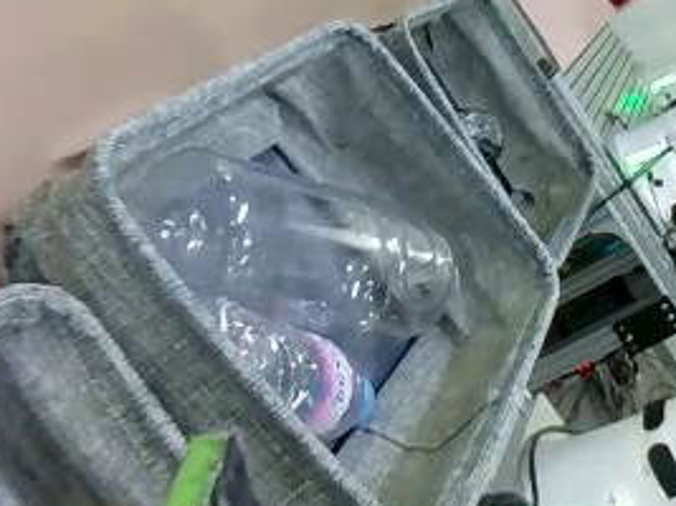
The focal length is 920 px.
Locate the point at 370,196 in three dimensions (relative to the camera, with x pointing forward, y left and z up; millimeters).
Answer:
(607, -21, 38)

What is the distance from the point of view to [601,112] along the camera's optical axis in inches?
77.68

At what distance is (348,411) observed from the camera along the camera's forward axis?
451 mm

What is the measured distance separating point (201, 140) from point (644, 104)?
6.552ft

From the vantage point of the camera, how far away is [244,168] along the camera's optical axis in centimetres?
54.5

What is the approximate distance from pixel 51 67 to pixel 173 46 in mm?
112

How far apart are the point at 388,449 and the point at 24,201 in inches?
9.25

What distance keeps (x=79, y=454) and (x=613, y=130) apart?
5.983 ft

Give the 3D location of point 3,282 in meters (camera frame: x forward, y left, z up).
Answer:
(0.388, 0.147, -0.014)

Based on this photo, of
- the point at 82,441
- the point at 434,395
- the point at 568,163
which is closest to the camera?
the point at 82,441

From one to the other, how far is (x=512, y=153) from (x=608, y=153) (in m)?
1.049

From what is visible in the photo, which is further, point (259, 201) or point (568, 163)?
point (568, 163)

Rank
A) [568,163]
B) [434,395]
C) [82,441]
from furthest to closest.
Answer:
[568,163]
[434,395]
[82,441]

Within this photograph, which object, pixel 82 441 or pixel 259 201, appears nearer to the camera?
pixel 82 441

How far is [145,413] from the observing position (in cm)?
32.0

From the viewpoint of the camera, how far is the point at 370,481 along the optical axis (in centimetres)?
47.7

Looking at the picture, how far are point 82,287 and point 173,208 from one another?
14.1 centimetres

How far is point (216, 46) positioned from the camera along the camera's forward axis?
60.6 cm

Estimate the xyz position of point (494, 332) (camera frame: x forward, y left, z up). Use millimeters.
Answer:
(580, -99, -51)

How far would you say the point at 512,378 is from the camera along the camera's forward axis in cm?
48.7

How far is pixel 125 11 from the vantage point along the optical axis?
21.45 inches

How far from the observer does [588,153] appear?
88.2 centimetres

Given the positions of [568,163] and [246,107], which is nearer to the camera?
[246,107]
